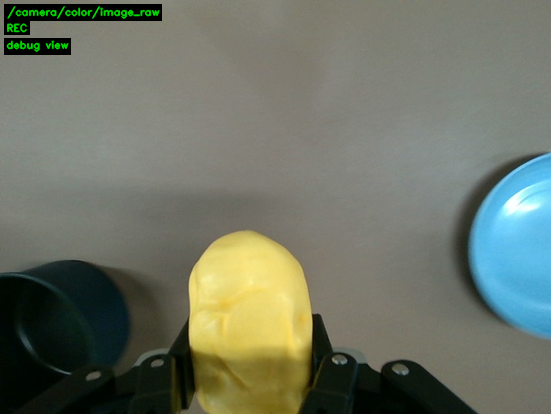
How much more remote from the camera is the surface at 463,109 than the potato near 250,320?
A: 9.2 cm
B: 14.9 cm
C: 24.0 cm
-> C
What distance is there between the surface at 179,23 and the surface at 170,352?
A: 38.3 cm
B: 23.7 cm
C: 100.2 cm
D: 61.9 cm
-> A
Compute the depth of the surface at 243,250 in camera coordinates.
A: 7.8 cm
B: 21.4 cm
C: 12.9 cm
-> C
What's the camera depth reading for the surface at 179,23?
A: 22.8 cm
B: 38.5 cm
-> B
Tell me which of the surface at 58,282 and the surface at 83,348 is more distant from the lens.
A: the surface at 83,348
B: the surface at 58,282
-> A
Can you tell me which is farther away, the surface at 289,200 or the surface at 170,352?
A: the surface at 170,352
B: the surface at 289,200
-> B
